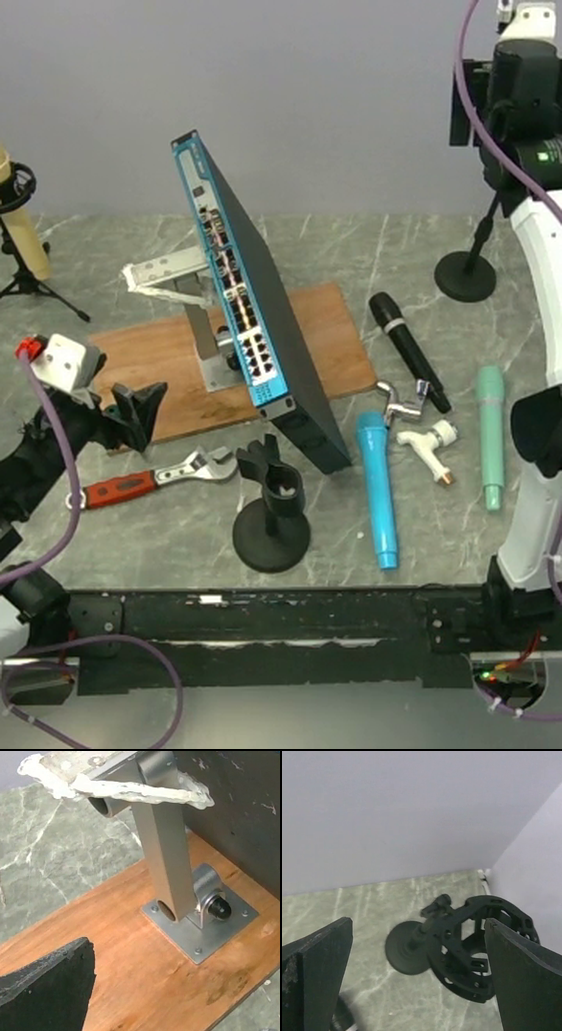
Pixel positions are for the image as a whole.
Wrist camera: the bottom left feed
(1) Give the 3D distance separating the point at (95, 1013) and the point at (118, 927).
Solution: 10.1 cm
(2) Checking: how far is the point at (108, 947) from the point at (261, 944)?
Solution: 17.0 cm
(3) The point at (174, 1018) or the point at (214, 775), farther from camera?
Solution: the point at (174, 1018)
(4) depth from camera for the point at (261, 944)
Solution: 44.8 cm
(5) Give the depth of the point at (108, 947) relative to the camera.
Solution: 47.0 cm
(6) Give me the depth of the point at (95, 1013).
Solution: 42.5 cm
